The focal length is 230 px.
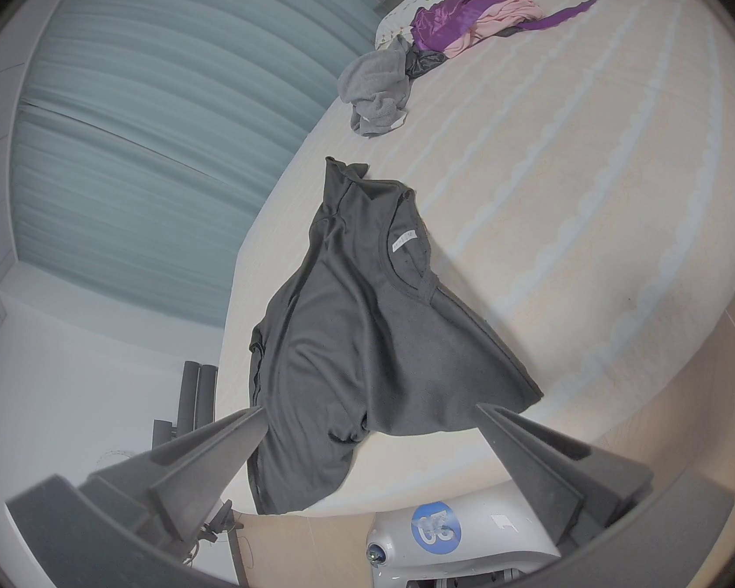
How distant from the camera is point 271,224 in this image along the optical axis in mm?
842

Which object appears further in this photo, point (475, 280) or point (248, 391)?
point (248, 391)

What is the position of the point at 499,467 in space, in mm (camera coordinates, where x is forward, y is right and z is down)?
(130, 101, 130)

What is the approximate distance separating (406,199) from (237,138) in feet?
5.03

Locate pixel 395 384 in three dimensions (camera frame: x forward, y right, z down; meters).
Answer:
(0.196, 0.025, 0.082)

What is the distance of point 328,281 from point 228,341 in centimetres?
73.7

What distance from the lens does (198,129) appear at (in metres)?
1.02

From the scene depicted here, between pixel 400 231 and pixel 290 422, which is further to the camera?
pixel 290 422

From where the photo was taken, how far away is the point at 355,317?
28.1 cm

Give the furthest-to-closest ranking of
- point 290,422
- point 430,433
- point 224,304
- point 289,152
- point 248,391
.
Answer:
point 224,304 > point 289,152 > point 248,391 > point 290,422 > point 430,433

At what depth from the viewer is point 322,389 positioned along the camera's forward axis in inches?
11.20

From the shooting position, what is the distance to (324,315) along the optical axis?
337mm

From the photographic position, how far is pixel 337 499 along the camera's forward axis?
21.5 cm

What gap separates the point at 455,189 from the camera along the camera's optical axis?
230 millimetres

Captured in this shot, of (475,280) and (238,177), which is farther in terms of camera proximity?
(238,177)

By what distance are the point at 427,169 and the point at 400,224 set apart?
8.7cm

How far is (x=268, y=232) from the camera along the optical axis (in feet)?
2.76

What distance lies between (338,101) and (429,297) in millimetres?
1162

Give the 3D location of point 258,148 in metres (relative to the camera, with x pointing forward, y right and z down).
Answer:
(1.256, -0.720, -0.964)

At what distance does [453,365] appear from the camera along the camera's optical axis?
0.17 metres

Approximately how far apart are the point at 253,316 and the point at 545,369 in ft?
2.22

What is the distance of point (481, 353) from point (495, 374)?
0.02m

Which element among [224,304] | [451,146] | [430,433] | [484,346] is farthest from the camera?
[224,304]
